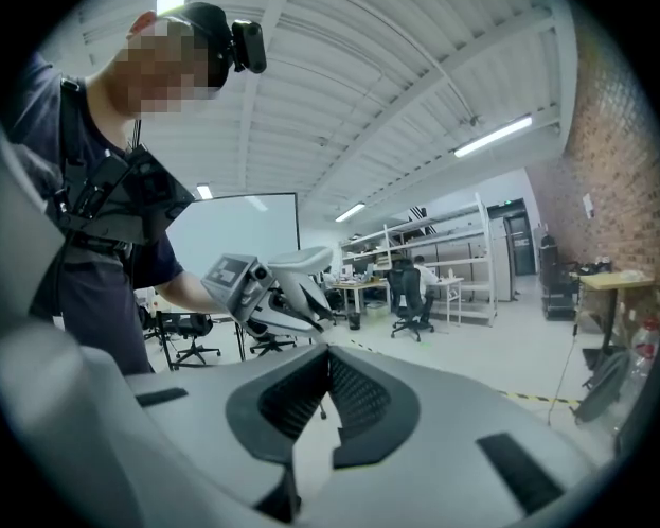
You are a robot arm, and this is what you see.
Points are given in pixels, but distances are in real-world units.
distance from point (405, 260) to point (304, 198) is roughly 2.79m
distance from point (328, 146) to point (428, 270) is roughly 2.34m
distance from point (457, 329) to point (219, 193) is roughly 5.04m
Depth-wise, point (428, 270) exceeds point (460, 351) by 0.68m.
